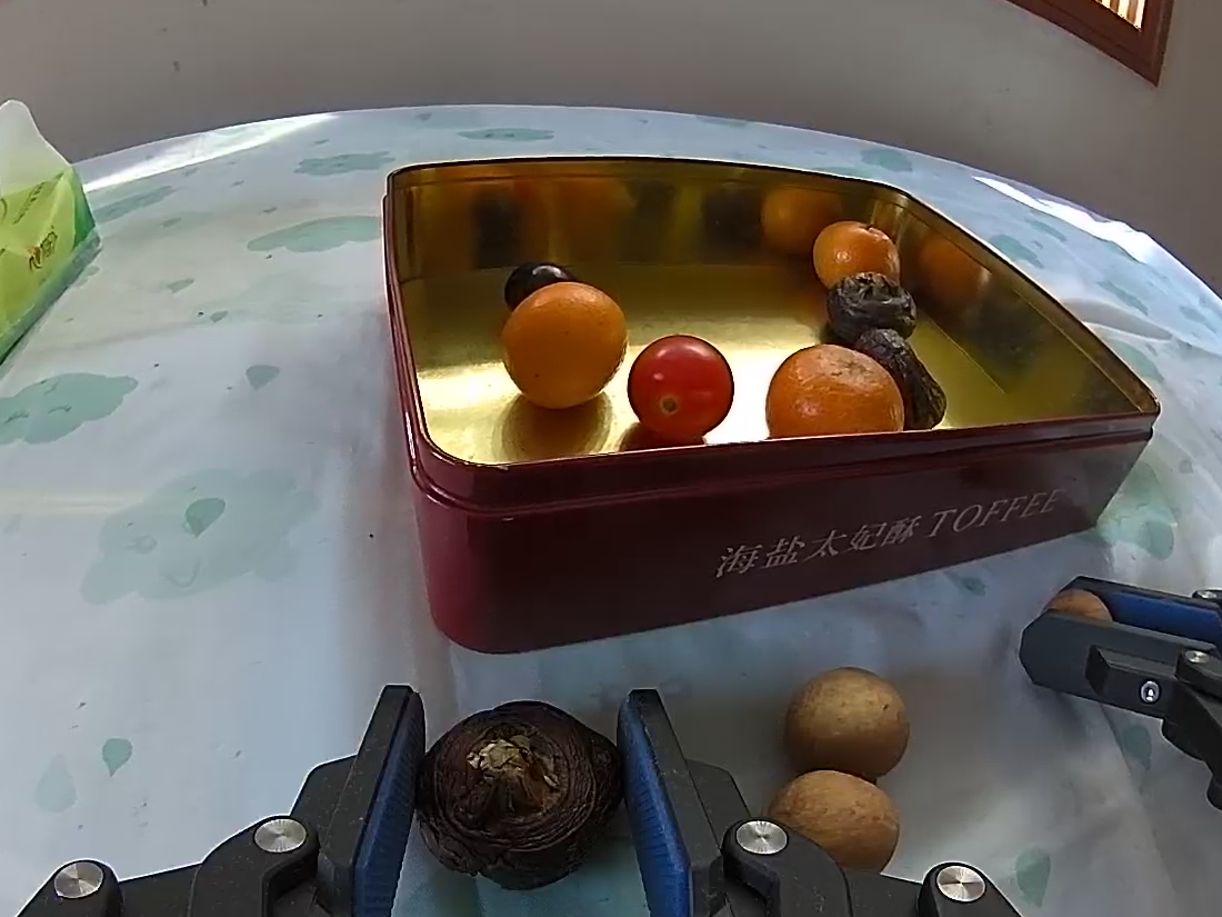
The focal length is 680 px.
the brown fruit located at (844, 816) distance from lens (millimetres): 99
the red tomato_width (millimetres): 29
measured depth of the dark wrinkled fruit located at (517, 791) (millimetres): 102
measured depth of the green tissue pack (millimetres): 223
